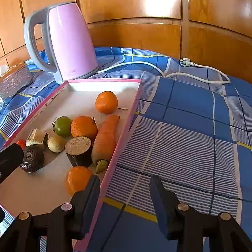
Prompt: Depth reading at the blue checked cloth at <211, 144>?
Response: I'd estimate 200 mm.

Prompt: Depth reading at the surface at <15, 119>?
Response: I'd estimate 296 mm.

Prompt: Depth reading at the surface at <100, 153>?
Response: I'd estimate 162 mm.

